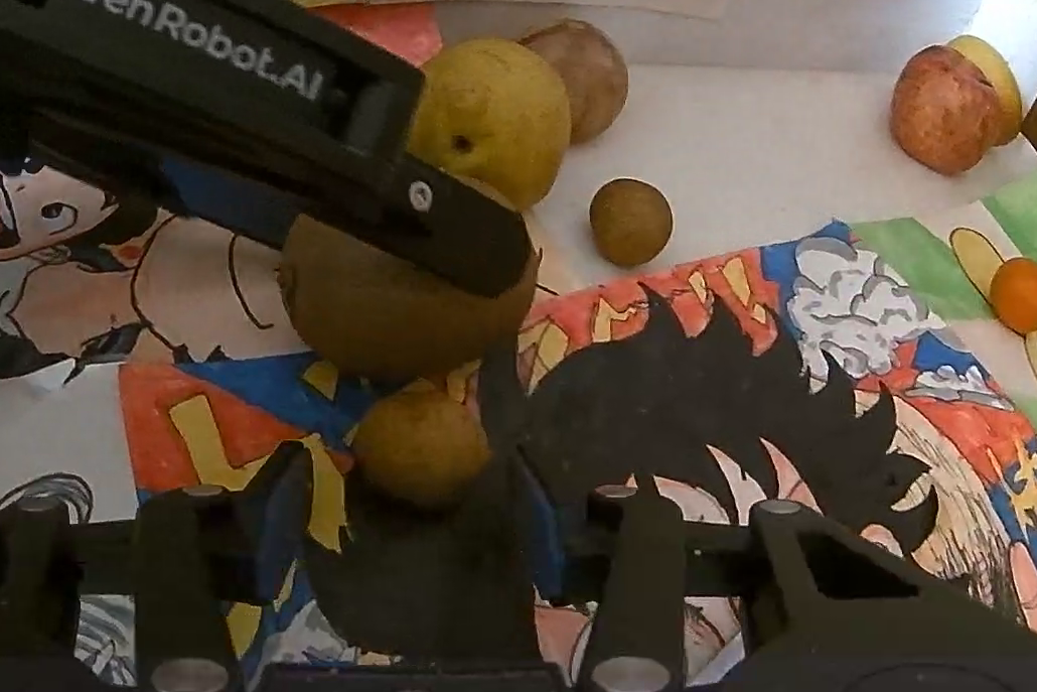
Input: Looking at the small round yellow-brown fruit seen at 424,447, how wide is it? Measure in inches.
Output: 1.1 in.
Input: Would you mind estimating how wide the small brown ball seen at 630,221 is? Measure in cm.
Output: 2.6 cm.
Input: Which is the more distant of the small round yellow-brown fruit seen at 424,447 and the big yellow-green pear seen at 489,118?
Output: The big yellow-green pear.
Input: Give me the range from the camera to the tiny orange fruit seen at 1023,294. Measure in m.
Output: 0.237 m.
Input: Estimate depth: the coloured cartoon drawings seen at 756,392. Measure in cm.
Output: 20.7 cm.
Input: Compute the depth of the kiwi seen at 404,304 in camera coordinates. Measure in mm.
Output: 163 mm.
